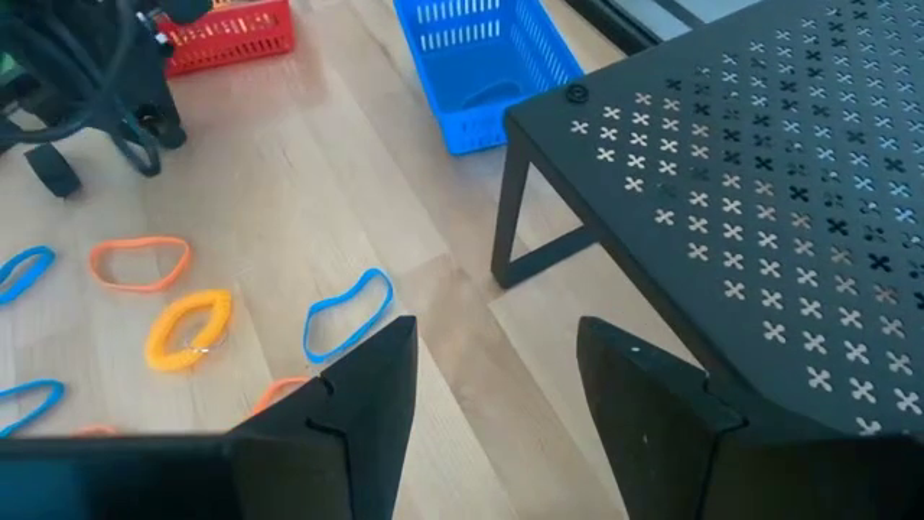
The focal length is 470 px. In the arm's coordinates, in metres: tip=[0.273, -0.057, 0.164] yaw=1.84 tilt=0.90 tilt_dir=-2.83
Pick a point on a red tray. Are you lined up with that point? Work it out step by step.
Red tray: at (241, 33)
Where the gripper would land, going straight down: (492, 453)
Error right in the picture ≈ -0.213 m
Error up in the picture ≈ 0.338 m
Picture right, in the arm's axes = (cos(yaw), sin(yaw)) = (cos(1.84), sin(1.84)) = (-0.266, 0.964)
Picture up, in the arm's axes = (-sin(yaw), cos(yaw)) = (-0.964, -0.266)
Move = error right * picture right + error up * picture up = -0.213 * (-0.266, 0.964) + 0.338 * (-0.964, -0.266) = (-0.269, -0.295) m
Target = tip + move = (0.273, -0.057) + (-0.269, -0.295) = (0.004, -0.352) m
Distance to move = sqrt((-0.269)^2 + (-0.295)^2) = 0.399 m
Lined up (within 0.02 m)? 0.399 >= 0.02, so no
